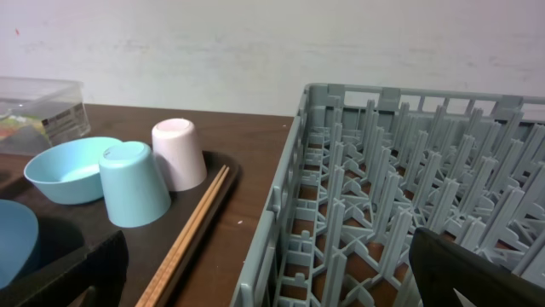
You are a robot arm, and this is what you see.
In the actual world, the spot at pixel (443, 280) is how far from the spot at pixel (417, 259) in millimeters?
Approx. 11mm
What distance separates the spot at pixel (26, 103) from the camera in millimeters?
Approx. 419mm
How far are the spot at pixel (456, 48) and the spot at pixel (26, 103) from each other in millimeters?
Approx. 726mm
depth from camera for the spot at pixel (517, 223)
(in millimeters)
Approx. 312mm
